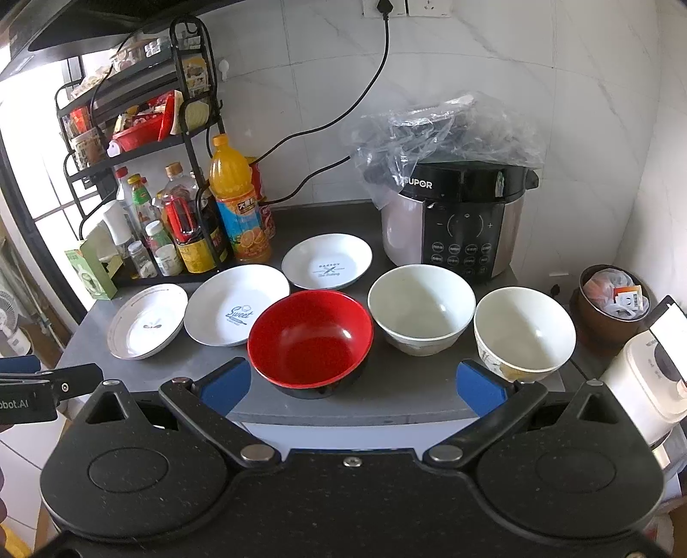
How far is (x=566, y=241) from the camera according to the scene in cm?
79.4

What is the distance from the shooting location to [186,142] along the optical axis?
47.8 centimetres

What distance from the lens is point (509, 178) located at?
40.8 centimetres

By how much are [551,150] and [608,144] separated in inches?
7.92

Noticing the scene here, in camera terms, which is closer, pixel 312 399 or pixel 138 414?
pixel 138 414

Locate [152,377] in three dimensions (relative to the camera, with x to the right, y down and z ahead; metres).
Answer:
(-0.350, 0.163, 0.458)

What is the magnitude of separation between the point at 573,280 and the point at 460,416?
2.624 feet

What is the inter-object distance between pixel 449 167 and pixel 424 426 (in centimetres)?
34.6

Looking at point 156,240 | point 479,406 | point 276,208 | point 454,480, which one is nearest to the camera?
point 454,480

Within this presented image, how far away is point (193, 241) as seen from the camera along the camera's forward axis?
0.586m

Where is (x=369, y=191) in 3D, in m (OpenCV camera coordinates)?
(0.026, -0.150, 0.497)

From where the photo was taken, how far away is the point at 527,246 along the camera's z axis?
0.816 meters

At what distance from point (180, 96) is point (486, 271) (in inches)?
24.69

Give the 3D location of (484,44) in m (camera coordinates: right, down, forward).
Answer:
(0.275, -0.503, 0.482)

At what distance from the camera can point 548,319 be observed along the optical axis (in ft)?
1.331

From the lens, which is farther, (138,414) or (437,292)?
(437,292)

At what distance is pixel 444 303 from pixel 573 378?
0.446 meters

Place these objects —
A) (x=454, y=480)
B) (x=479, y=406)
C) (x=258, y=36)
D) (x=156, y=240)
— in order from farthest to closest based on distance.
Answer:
(x=156, y=240)
(x=258, y=36)
(x=479, y=406)
(x=454, y=480)

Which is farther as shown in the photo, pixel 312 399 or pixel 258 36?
pixel 258 36

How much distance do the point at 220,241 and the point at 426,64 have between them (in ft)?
1.879

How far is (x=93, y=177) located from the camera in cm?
59.1

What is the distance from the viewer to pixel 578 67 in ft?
1.541

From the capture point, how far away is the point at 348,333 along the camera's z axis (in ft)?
1.497
